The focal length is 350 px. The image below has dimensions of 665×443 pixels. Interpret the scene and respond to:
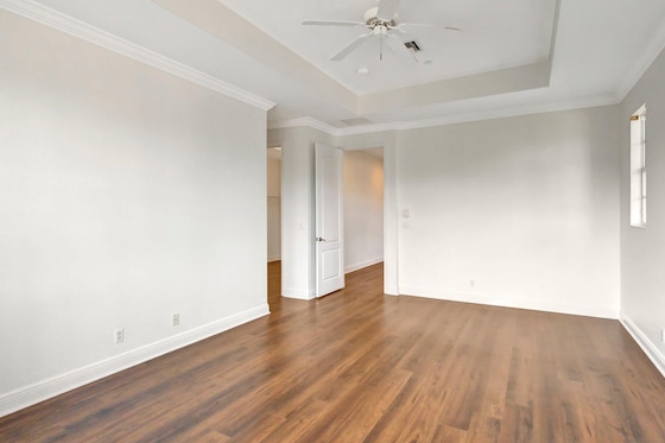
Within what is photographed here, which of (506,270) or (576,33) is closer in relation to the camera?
(576,33)

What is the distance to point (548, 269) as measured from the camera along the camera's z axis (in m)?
4.36

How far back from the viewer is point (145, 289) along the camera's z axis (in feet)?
10.3

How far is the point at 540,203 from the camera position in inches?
173

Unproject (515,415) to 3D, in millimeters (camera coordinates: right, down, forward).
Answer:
(1182, 1242, 2188)

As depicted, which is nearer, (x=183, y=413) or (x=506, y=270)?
(x=183, y=413)

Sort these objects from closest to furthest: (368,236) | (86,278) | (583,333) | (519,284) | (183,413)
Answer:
(183,413)
(86,278)
(583,333)
(519,284)
(368,236)

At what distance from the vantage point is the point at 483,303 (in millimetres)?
4755

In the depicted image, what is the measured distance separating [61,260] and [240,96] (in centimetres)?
237

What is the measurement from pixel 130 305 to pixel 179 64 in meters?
2.20

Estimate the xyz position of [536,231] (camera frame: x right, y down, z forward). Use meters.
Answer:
(2.67, 0.12, 4.43)

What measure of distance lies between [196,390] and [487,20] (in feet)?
12.3

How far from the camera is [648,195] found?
2955mm

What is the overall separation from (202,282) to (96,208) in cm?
122

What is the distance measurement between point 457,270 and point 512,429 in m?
3.05

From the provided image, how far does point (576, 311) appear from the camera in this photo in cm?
420

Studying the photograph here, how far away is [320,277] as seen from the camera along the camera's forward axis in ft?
17.5

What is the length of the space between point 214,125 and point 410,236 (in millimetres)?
3179

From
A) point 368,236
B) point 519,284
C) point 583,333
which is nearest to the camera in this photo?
point 583,333

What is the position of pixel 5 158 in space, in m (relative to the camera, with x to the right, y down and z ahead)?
(-2.10, -0.41, 2.35)

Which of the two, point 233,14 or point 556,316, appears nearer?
point 233,14

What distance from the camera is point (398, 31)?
115 inches

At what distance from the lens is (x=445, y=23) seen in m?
2.94
